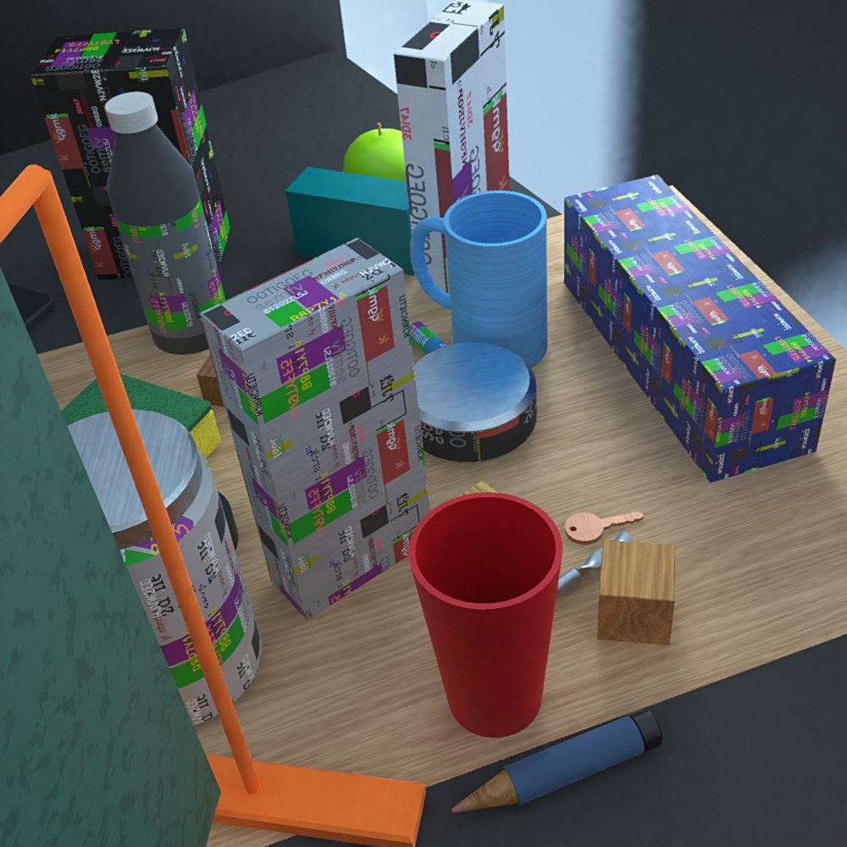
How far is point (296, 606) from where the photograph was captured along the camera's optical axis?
2.026ft

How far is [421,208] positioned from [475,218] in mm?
62

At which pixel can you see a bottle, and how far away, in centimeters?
[161, 226], 73.0 centimeters

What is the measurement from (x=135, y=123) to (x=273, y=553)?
0.290 meters

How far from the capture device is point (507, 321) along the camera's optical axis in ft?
2.378

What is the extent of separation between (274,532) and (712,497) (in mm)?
260

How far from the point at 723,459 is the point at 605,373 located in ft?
0.398

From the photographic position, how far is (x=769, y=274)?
1.019m

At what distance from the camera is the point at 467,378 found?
702mm

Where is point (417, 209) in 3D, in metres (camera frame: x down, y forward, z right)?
(-0.151, 0.791, -0.004)

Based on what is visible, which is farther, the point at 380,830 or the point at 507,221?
the point at 507,221

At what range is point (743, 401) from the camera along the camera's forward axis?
0.628m

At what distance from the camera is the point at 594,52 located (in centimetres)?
111.9

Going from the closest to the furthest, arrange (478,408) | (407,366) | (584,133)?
(407,366)
(478,408)
(584,133)

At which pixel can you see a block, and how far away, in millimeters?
(350, 214), 836 millimeters

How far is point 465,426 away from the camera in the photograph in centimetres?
67.2

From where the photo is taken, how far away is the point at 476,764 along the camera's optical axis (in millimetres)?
542

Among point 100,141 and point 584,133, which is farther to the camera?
point 584,133

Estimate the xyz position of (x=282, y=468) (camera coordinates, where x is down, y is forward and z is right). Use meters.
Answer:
(0.022, 0.541, -0.068)
